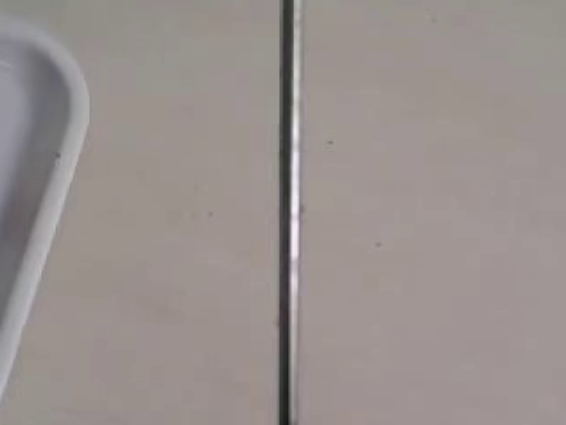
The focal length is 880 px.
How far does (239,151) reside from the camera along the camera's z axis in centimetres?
30.8

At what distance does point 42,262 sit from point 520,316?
6.44 inches

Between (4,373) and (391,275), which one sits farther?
(391,275)

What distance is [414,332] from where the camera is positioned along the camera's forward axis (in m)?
0.30

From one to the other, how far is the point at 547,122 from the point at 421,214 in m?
0.07

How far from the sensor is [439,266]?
30.9 cm

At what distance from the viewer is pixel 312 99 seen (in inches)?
12.62

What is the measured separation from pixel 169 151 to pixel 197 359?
0.237 ft

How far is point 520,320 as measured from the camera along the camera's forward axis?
0.31 metres

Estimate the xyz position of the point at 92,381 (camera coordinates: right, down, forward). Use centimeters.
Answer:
(-5.9, 5.2, 27.1)

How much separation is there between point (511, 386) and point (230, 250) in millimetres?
107

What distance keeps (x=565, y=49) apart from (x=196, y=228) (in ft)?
0.54

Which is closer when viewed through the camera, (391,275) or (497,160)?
(391,275)

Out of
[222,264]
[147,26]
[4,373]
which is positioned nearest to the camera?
[4,373]

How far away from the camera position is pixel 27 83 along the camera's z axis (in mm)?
296

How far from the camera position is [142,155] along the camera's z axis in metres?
0.30

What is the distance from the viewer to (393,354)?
0.29 metres

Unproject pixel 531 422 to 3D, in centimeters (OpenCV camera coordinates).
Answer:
(8.4, 7.1, 29.7)

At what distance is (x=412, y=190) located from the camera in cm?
31.7

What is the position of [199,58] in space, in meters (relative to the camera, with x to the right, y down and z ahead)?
(-0.030, -0.055, 0.317)

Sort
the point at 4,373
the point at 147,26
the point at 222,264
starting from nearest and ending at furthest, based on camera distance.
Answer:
1. the point at 4,373
2. the point at 222,264
3. the point at 147,26

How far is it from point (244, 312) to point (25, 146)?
0.294 ft
